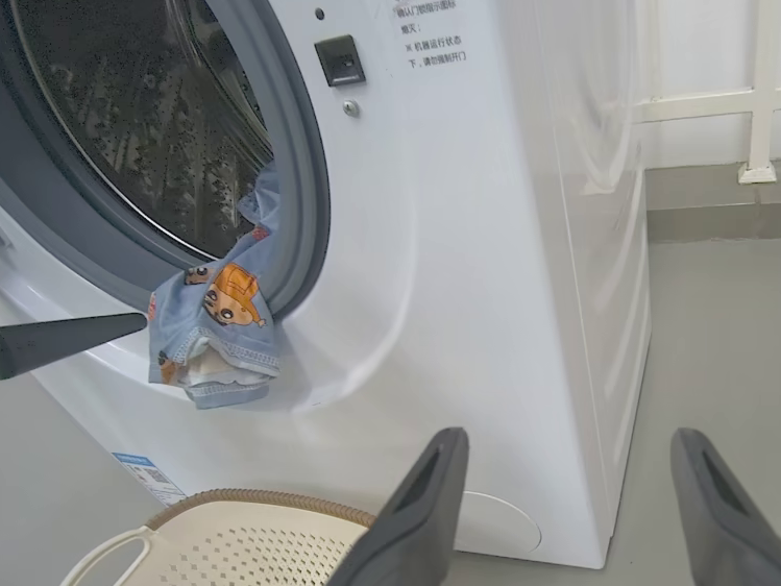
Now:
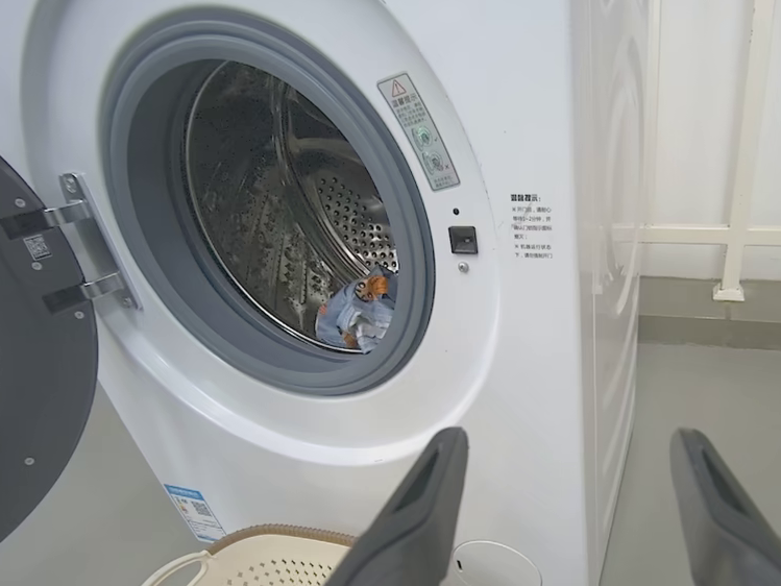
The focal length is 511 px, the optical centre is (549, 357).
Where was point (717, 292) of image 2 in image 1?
[744, 174]
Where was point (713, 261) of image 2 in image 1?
[737, 137]
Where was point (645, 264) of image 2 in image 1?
[657, 151]
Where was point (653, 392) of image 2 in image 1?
[673, 299]
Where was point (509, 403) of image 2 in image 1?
[454, 309]
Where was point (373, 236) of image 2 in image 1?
hidden
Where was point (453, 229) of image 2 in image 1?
[322, 46]
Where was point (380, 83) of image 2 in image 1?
out of view
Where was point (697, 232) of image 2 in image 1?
[713, 102]
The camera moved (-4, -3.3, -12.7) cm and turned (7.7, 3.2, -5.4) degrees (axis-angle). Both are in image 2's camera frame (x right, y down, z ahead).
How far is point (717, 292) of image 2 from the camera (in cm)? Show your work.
In image 1: (744, 174)
Lens distortion: small
Without the rotation = (744, 174) rotated by (-7.7, -3.2, 5.4) degrees = (718, 268)
Shift in y = 268 − 292 = -24 px
Pixels from centre = 268 − 357 = -89 px
Depth = (focal length × move down − pixels from centre × move ahead) ÷ shift = (511 × (-3.3) − (-89) × (-12.7)) ÷ (-24) = (-1686.3 − 1130.3) ÷ (-24) = -2816.6 ÷ (-24) = 117.4 cm
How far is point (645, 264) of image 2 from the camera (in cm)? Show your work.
In image 1: (657, 151)
Lens distortion: small
Without the rotation = (657, 151) rotated by (-7.7, -3.2, 5.4) degrees = (638, 238)
Shift in y = 238 − 264 = -26 px
Pixels from centre = 238 − 357 = -119 px
Depth = (focal length × move down − pixels from centre × move ahead) ÷ shift = (511 × (-3.3) − (-119) × (-12.7)) ÷ (-26) = (-1686.3 − 1511.3) ÷ (-26) = -3197.6 ÷ (-26) = 123.0 cm
